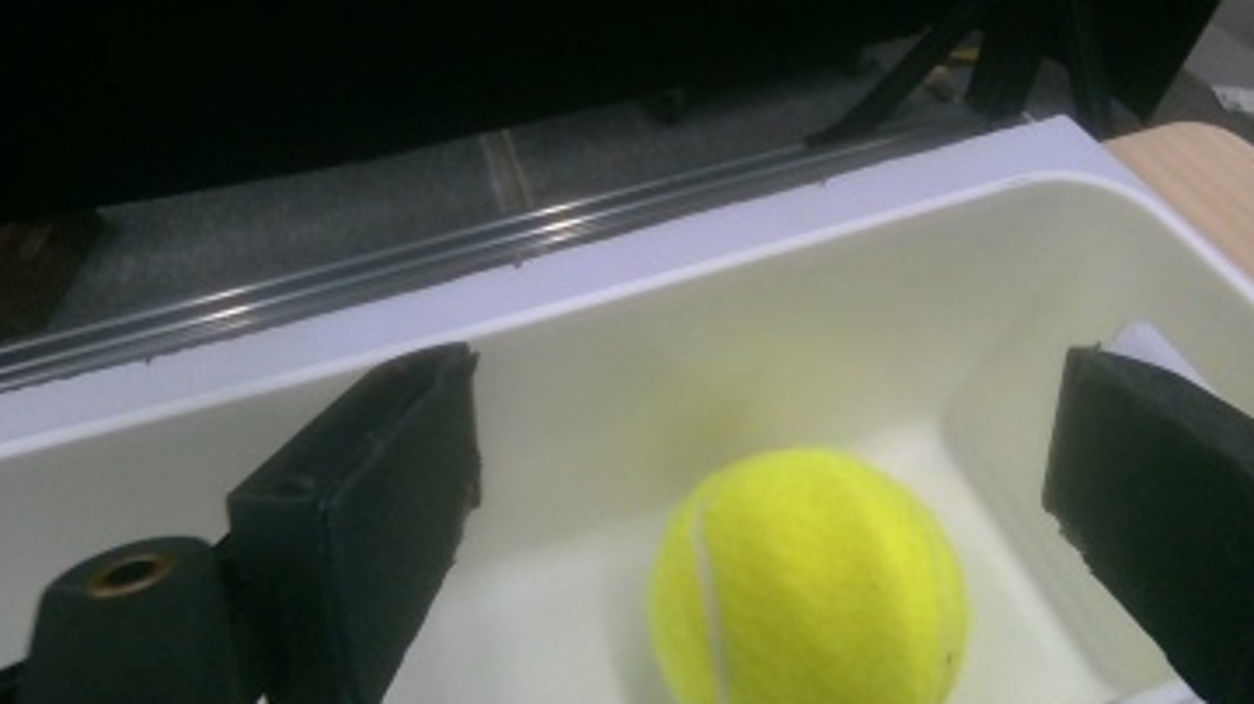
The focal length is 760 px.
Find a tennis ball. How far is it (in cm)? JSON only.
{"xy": [813, 611], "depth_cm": 13.9}
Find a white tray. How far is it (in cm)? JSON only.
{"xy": [775, 291], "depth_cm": 15.7}
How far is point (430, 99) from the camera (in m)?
1.074
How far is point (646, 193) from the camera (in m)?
1.275
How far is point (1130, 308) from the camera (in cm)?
17.1
